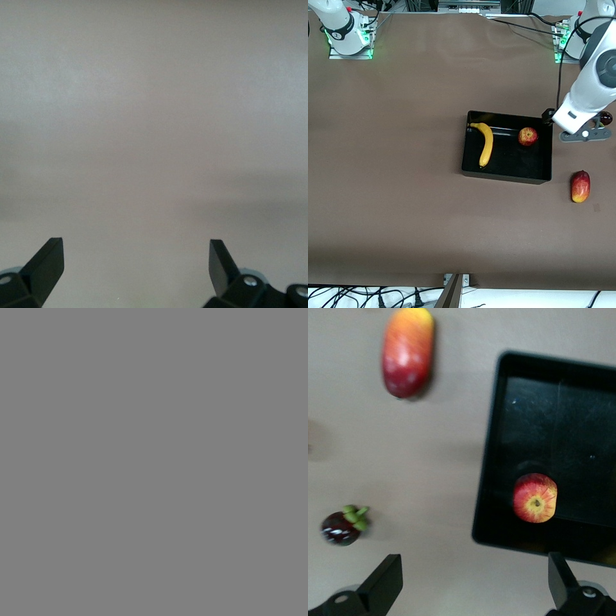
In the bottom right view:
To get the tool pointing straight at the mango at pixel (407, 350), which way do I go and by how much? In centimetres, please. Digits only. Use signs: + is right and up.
-9.9, 19.5

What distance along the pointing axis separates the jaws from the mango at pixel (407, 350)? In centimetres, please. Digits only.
17.0

